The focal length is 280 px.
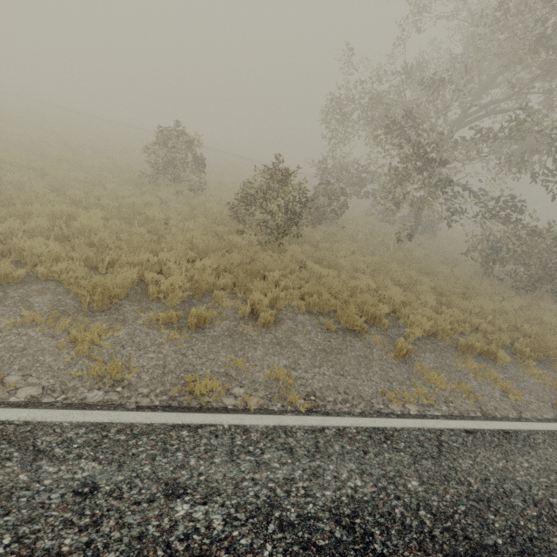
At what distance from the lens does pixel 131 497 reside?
8.98ft

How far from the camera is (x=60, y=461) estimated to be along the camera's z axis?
2.86 metres

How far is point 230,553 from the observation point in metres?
2.54

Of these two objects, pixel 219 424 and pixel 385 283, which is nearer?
pixel 219 424

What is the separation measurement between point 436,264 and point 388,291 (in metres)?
7.92

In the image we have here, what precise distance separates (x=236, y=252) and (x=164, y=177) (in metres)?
8.78

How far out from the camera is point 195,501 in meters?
2.84

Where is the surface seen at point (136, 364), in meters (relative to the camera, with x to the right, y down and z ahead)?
(-2.25, 1.35, 4.40)

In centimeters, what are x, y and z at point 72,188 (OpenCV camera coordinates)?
(-789, -345, 1068)

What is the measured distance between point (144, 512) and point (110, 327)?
124 inches

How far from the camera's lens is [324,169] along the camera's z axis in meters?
17.3

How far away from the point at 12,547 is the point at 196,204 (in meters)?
12.2

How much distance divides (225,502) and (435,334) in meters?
7.17

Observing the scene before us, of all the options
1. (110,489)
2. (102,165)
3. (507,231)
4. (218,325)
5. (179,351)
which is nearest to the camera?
(110,489)

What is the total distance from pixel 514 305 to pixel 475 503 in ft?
34.3

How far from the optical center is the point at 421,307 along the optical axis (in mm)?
8742

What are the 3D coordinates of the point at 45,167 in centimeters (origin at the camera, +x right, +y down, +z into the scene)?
(-930, -443, 1112)

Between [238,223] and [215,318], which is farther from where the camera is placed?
[238,223]

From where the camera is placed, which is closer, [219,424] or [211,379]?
[219,424]

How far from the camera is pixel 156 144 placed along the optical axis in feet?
42.9

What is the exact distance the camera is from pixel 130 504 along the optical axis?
269cm

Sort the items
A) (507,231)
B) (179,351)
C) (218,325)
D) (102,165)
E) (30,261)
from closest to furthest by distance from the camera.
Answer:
(179,351)
(218,325)
(30,261)
(507,231)
(102,165)

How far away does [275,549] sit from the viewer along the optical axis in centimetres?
265
